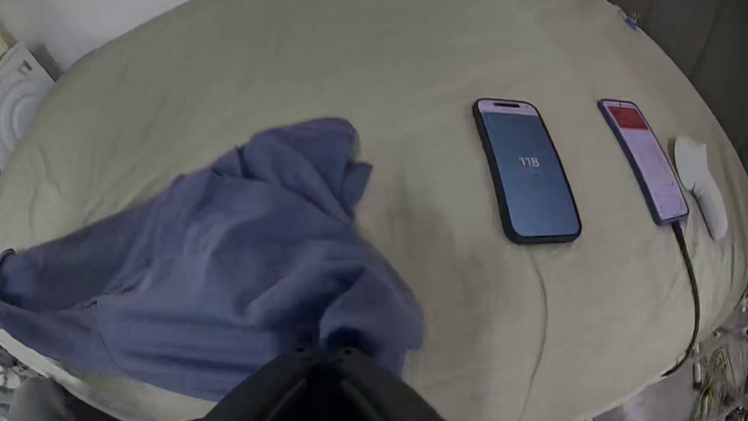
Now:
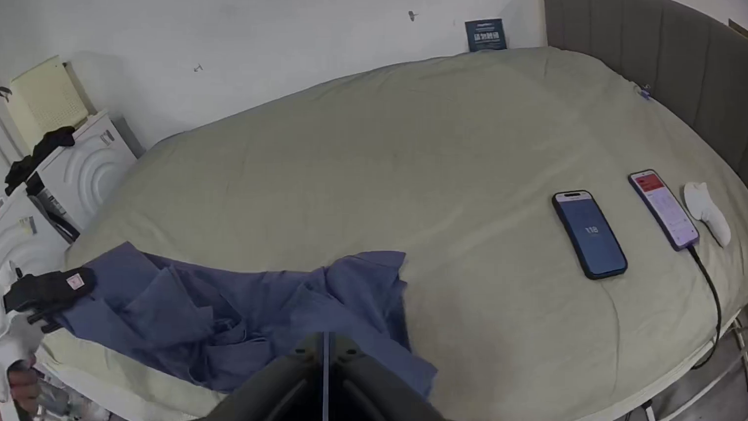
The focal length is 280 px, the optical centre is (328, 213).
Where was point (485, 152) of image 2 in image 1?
[389, 39]
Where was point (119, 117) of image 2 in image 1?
[38, 44]
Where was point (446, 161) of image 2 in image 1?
[331, 48]
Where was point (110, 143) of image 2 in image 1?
[28, 73]
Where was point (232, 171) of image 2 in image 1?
[115, 83]
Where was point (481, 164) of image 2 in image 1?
[378, 52]
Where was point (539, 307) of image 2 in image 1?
[412, 276]
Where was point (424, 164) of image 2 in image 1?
[301, 53]
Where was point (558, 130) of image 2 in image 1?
[505, 26]
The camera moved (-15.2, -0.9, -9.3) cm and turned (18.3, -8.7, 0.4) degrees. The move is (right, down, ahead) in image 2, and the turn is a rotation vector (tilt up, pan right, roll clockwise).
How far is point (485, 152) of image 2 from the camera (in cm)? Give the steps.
In image 1: (389, 39)
Lens distortion: too large to triangulate
Depth by eye ~ 44.5 cm
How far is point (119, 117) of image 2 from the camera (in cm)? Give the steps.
In image 1: (38, 44)
Lens distortion: too large to triangulate
Depth by eye ~ 129.3 cm
